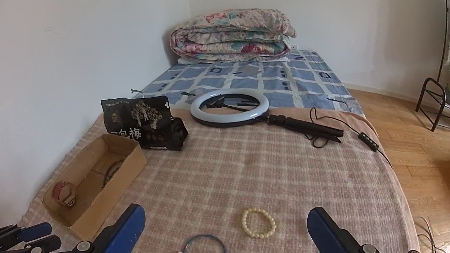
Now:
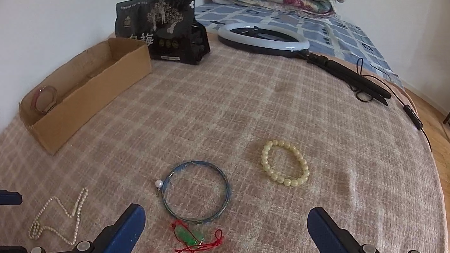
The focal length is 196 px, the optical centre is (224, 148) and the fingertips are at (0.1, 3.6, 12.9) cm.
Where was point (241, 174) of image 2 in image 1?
[231, 237]
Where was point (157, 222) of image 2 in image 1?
out of view
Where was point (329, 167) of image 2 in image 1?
[291, 217]
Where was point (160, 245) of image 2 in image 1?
out of view
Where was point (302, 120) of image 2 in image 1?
[267, 186]
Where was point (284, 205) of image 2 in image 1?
[262, 251]
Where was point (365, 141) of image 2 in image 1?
[319, 186]
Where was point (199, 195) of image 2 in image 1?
out of view
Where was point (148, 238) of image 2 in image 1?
out of view
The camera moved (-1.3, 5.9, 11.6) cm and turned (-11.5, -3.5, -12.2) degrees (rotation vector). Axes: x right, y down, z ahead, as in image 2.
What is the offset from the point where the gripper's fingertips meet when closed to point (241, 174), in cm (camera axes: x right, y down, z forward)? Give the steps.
Same point in image 1: (231, 237)
Lens distortion: too large to triangulate
Depth ~ 21.0 cm
Right of the camera = (x - centre x) * depth / focal length = (241 - 224) * 21.0 / 196 = 1.8 cm
Down from the camera = (y - centre y) * depth / focal length = (174 - 148) * 21.0 / 196 = 2.8 cm
From the fingertips = (right, down, depth) - fingertips = (1.8, 2.8, 21.0) - (0.1, 3.6, 12.9) = (1.7, -0.8, 8.1) cm
Is that point where the fingertips would close? no
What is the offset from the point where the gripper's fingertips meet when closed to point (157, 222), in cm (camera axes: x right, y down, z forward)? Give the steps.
Same point in image 1: out of view, so can't triangulate
Depth ~ 17.4 cm
Right of the camera ~ -6.6 cm
Down from the camera ~ 7.2 cm
From the fingertips = (right, down, depth) - fingertips = (-6.6, 7.2, 17.4) - (0.1, 3.6, 12.9) = (-6.7, 3.6, 4.5) cm
Is that point where the fingertips would close? no
